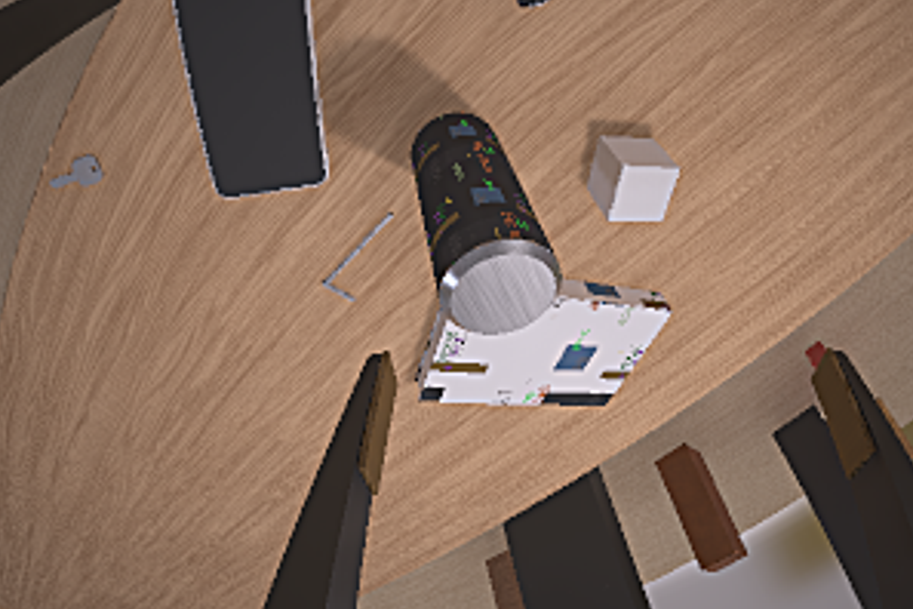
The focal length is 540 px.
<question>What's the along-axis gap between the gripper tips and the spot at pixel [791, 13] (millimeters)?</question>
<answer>293</answer>
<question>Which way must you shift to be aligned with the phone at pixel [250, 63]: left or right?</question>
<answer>left</answer>
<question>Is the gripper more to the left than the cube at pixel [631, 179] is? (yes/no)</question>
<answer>yes</answer>
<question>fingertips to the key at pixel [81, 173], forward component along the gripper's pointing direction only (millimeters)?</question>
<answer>176</answer>
